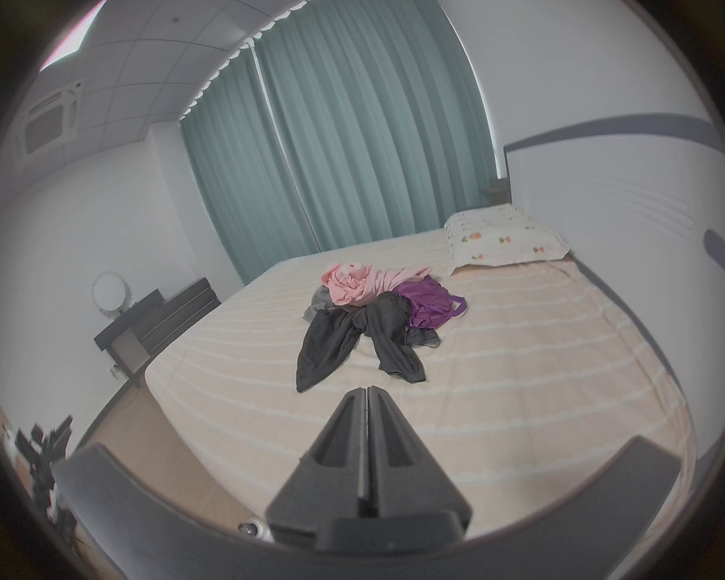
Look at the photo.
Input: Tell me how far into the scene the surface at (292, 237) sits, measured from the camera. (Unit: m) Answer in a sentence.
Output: The z-distance from the camera to the surface at (292, 237) is 2.01 m.
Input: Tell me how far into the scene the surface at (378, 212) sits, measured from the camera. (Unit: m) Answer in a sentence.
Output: The z-distance from the camera to the surface at (378, 212) is 1.59 m.
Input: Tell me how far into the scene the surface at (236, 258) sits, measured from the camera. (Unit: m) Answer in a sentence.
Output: The z-distance from the camera to the surface at (236, 258) is 2.52 m.
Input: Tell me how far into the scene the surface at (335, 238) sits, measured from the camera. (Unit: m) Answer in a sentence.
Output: The z-distance from the camera to the surface at (335, 238) is 1.86 m.
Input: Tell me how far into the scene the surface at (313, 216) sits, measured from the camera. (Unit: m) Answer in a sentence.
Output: The z-distance from the camera to the surface at (313, 216) is 1.80 m.
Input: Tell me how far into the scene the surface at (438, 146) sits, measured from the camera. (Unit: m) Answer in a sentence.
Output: The z-distance from the camera to the surface at (438, 146) is 1.20 m.
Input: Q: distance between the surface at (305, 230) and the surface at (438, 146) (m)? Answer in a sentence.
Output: Between the surface at (305, 230) and the surface at (438, 146), the distance is 1.43 m.
